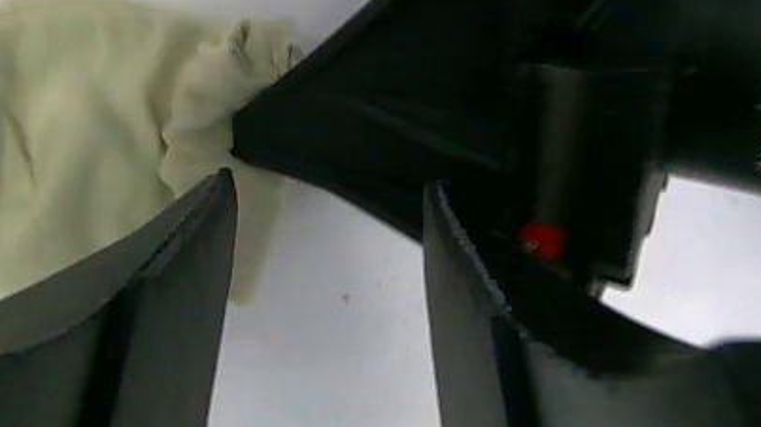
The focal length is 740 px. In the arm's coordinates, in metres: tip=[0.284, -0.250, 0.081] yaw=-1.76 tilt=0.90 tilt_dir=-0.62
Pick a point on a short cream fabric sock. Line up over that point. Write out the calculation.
Short cream fabric sock: at (68, 112)
Where the gripper would land: (224, 147)
Offset right in the picture ≈ -0.041 m
Offset up in the picture ≈ 0.012 m
Picture right, in the arm's axes = (cos(yaw), sin(yaw)) = (cos(-1.76), sin(-1.76)) = (-0.188, -0.982)
Picture up, in the arm's axes = (-sin(yaw), cos(yaw)) = (0.982, -0.188)
Move = offset right × picture right + offset up × picture up = -0.041 × (-0.188, -0.982) + 0.012 × (0.982, -0.188) = (0.019, 0.038) m
Target = tip + move = (0.284, -0.250) + (0.019, 0.038) = (0.303, -0.212) m
Length of the move = √(0.019² + 0.038²) = 0.042 m
Lined up before the move (within 0.02 m)? 0.042 ≥ 0.02, so no
